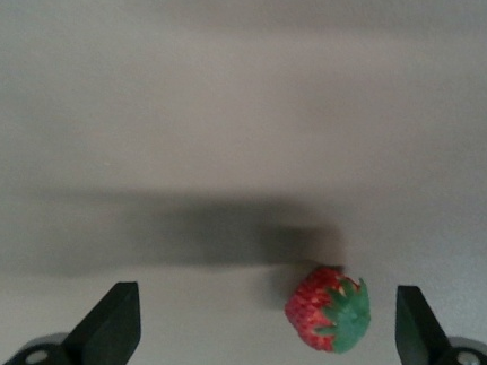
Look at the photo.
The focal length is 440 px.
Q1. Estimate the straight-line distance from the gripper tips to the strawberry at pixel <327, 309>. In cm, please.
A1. 2.2 cm

